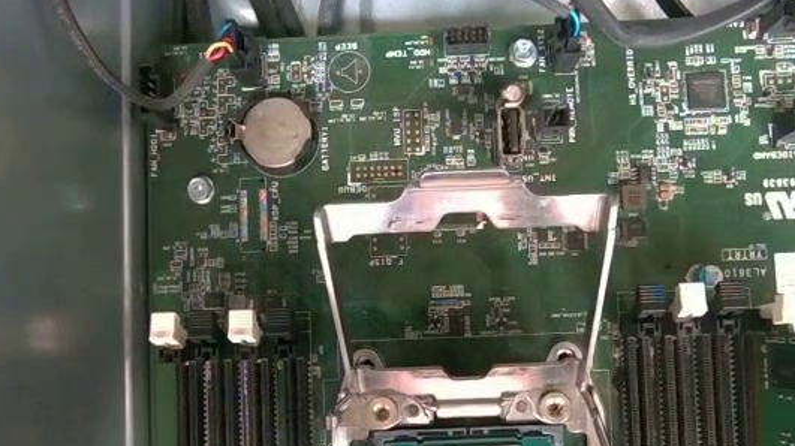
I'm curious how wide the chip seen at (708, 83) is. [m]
0.01 m
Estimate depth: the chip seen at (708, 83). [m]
0.17 m
